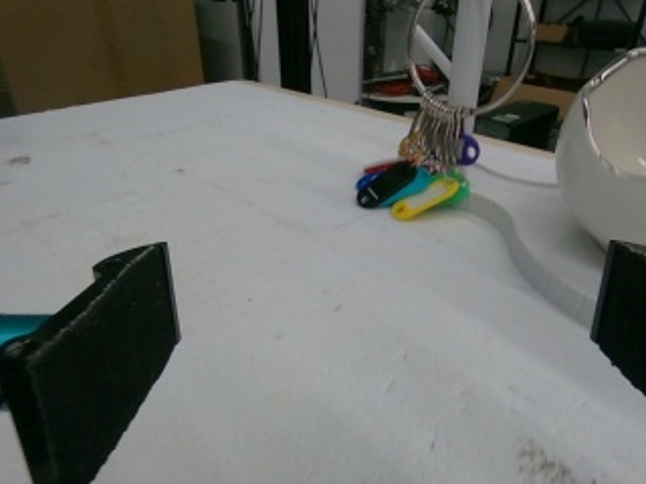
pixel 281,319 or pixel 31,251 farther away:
pixel 31,251
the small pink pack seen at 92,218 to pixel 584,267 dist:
small pink pack not visible
